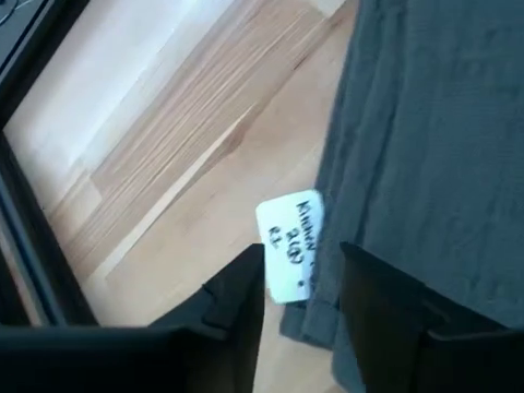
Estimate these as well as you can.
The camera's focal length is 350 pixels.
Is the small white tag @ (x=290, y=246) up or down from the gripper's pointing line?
Down
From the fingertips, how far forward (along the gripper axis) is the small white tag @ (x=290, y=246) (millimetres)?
59 mm
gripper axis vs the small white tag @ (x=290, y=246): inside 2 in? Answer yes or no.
Yes
